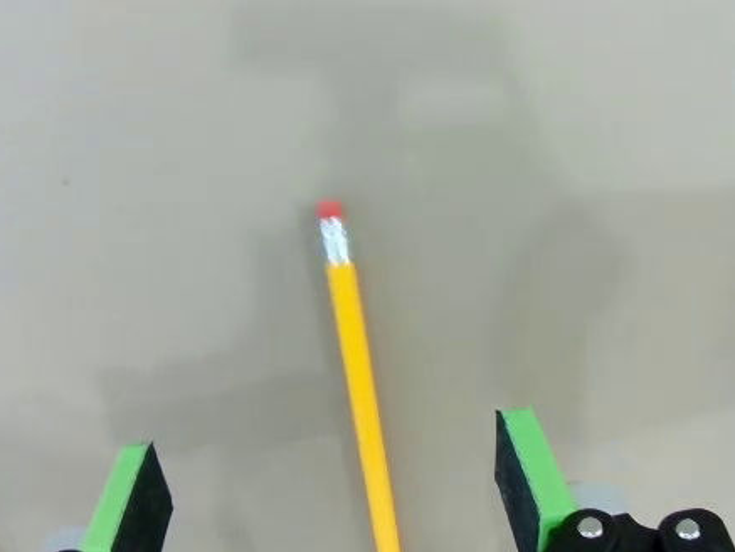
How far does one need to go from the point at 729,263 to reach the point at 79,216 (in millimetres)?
215

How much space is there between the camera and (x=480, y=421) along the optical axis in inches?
7.59

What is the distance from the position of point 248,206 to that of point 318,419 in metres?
0.071

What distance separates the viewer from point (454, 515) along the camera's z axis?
20.0 centimetres

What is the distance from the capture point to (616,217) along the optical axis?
18.1 cm

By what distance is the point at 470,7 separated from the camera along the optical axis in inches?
6.55

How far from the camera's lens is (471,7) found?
16.6 cm

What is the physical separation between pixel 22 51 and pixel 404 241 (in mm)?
135

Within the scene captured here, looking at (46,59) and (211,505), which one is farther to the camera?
(211,505)

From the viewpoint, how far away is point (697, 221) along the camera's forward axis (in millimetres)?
182

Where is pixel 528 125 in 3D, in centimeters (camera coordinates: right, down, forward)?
(4.8, -4.4, 17.4)

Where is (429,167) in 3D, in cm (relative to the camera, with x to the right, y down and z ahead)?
(1.8, -3.1, 17.6)

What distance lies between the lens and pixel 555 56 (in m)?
0.170

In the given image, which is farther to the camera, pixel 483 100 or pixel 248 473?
pixel 248 473

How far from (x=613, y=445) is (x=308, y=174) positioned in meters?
0.138

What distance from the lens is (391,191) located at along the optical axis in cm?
17.7

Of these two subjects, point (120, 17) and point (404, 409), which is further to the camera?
point (404, 409)

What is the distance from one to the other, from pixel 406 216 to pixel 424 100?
0.113 feet

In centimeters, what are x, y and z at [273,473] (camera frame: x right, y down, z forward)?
(-3.0, 6.6, 19.4)

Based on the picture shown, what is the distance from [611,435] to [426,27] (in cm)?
14.6

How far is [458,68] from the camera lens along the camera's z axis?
0.170 meters
